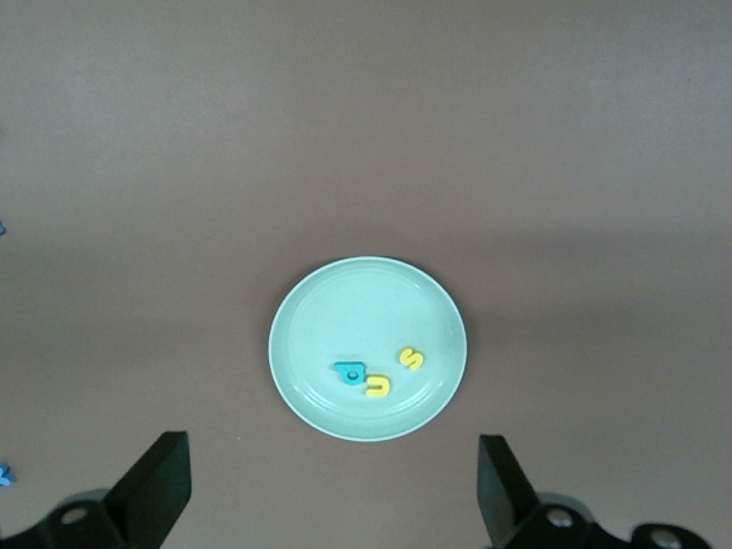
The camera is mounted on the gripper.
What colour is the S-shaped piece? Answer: The S-shaped piece is yellow.
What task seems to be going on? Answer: A gripper seems to be picking up or placing small letter-shaped pieces on a plate.
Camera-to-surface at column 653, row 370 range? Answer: 52.2 cm
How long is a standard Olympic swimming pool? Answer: 50 metres
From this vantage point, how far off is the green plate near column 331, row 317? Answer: 50.5 cm
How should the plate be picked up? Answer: Grip it by the rim, keeping it level.
